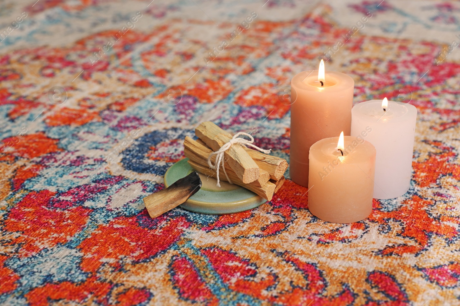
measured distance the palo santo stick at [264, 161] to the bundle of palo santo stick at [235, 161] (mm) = 31
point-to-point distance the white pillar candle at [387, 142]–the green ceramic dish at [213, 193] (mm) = 169
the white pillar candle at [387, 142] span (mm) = 91
